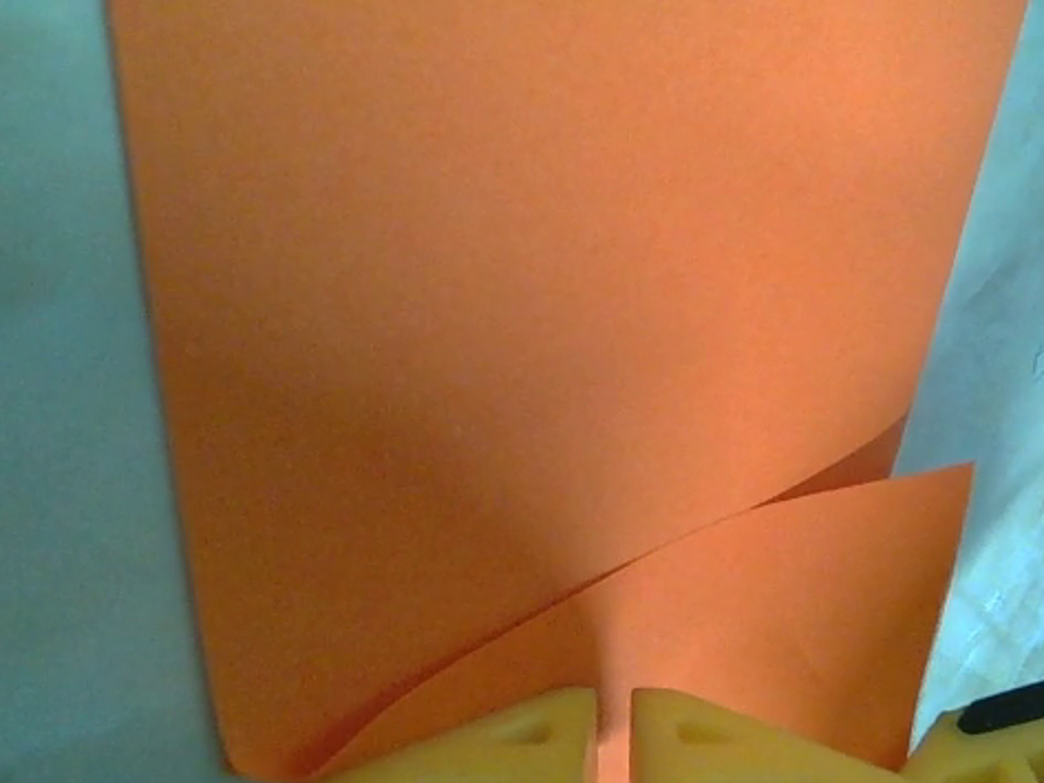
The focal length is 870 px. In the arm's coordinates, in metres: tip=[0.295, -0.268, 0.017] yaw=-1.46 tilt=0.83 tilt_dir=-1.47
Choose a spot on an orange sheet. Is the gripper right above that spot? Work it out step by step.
Orange sheet: at (552, 186)
Going straight down, the gripper lands at: (584, 711)
Error right in the image ≈ -0.005 m
Error up in the image ≈ 0.058 m
Image right, in the arm's axes = (cos(yaw), sin(yaw)) = (cos(-1.46), sin(-1.46)) = (0.111, -0.994)
Image up, in the arm's axes = (-sin(yaw), cos(yaw)) = (0.994, 0.111)
Move = error right * image right + error up * image up = -0.005 * (0.111, -0.994) + 0.058 * (0.994, 0.111) = (0.057, 0.011) m
Target = tip + move = (0.295, -0.268) + (0.057, 0.011) = (0.352, -0.257) m
Distance to move = sqrt(0.057^2 + 0.011^2) = 0.058 m
Lined up (within 0.02 m)? 0.058 >= 0.02, so no
